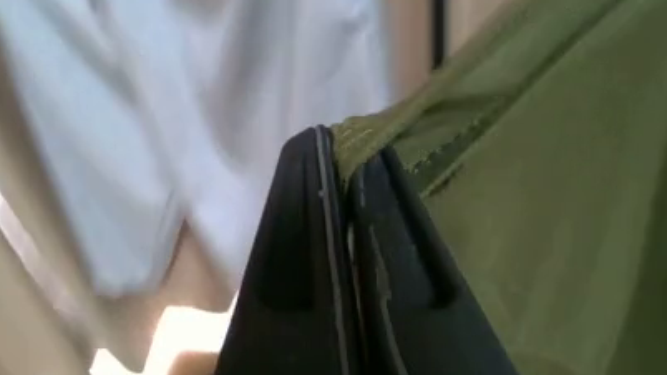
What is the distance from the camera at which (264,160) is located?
0.501 metres

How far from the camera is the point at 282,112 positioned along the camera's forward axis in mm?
426

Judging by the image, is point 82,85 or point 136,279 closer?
point 82,85

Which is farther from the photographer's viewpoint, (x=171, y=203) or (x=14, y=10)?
(x=171, y=203)

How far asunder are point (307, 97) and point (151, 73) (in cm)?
17.8

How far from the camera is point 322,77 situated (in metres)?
0.384

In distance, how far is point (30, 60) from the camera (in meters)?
0.561

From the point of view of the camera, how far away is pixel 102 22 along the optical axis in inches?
18.43

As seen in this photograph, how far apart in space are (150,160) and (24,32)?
19.5 cm

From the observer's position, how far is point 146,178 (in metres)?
0.659

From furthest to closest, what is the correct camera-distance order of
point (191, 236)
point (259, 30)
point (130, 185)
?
point (191, 236)
point (130, 185)
point (259, 30)

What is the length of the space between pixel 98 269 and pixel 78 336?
133 mm

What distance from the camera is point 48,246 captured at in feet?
2.335

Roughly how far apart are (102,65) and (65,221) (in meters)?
0.269

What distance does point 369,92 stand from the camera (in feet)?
1.285

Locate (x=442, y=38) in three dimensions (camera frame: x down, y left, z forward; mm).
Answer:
(-262, -189, 961)

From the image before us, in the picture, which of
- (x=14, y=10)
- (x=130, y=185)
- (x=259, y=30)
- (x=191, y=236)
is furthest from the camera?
(x=191, y=236)

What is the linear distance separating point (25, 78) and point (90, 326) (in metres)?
0.416

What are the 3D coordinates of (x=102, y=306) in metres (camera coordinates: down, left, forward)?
(0.182, 0.357, 0.817)

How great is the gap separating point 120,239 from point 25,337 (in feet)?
0.724

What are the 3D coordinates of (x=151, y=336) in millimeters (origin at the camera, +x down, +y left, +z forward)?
(263, 322, 949)

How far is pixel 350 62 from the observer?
373mm
